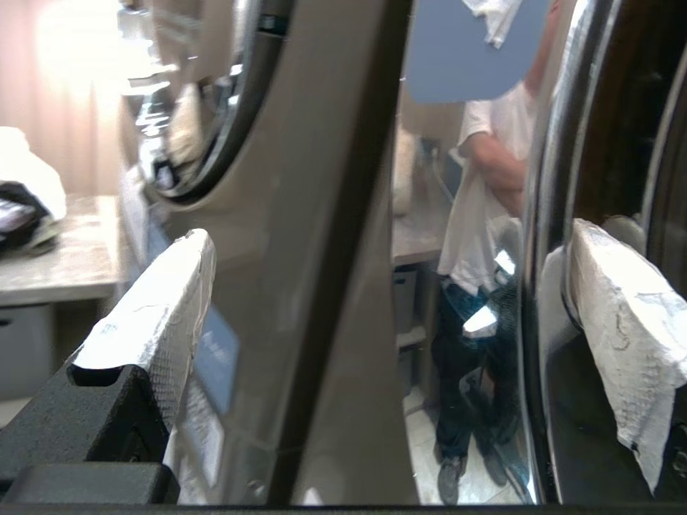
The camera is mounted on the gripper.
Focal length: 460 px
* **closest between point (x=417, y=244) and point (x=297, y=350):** point (x=417, y=244)
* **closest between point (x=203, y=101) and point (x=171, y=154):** point (x=203, y=101)
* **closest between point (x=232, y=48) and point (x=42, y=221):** point (x=232, y=48)
